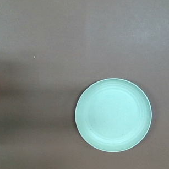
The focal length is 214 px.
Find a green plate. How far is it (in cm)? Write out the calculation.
Location: (113, 115)
Opposite edges: (75, 115), (151, 115)
Span in pixels = 151 - 75 = 76 px
Actual span ≈ 22.4 cm
Depth = focal length * actual span / span in pixels = 214 * 22.4 / 76 = 63.1 cm
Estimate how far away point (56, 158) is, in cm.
68.0
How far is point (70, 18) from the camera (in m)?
0.586
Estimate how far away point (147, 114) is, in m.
0.630
